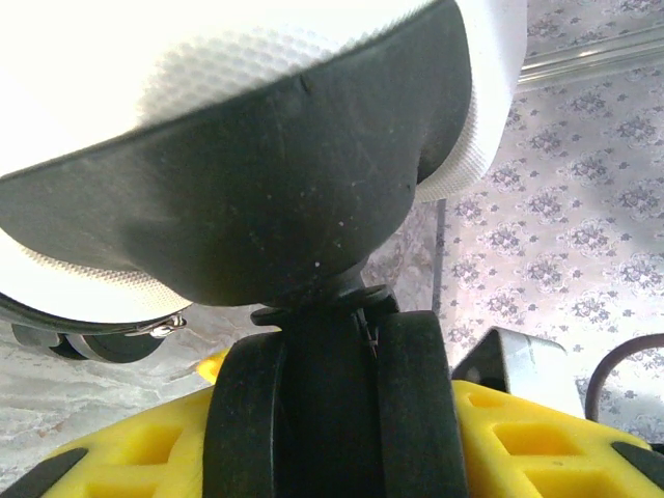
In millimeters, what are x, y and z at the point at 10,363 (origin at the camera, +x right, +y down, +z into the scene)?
(-154, 54, 190)

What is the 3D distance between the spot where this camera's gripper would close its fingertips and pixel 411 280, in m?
0.516

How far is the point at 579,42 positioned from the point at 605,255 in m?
0.355

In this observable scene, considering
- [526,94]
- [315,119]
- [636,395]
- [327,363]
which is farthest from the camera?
[526,94]

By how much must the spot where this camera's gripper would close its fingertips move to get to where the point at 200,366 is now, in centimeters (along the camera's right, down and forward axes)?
(-5.4, 1.1, 6.5)

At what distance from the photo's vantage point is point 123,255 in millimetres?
74

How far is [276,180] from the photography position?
0.201ft

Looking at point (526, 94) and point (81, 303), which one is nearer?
point (81, 303)

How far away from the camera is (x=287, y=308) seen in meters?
0.084

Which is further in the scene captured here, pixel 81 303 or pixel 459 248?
pixel 459 248

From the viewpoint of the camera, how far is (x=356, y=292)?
86mm

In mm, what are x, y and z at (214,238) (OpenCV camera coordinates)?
(-20, -2, 65)

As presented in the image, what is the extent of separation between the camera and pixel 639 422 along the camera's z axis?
0.560 metres

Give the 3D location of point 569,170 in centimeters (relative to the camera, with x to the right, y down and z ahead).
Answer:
(38.7, -13.2, 67.4)

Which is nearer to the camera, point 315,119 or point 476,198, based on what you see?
point 315,119

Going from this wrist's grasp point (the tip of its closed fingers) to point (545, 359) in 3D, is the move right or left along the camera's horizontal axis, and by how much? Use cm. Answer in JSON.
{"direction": "right", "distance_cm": 6.0}

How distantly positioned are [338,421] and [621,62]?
808mm

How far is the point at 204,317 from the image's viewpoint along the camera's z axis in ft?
0.937

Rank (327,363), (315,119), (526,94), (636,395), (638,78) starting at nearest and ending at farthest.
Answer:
(315,119) < (327,363) < (636,395) < (638,78) < (526,94)

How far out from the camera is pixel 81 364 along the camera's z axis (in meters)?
0.216

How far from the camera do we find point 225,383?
0.242ft

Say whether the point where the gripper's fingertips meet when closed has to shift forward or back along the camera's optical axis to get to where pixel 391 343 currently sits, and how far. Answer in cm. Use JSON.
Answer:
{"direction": "back", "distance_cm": 1.7}

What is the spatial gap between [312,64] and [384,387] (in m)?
0.052

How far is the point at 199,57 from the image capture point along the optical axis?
0.052 metres

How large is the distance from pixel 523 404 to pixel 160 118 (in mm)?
77

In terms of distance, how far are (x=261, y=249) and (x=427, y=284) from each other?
24.12 inches
